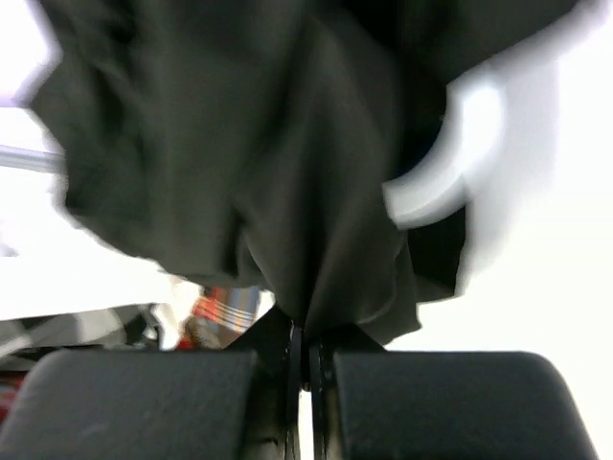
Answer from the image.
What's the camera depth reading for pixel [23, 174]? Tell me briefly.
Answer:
The depth is 40.9 cm.
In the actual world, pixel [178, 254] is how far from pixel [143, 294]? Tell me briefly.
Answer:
It comes to 17.1 cm.
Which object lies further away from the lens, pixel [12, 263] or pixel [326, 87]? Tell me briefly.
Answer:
My answer is pixel [12, 263].
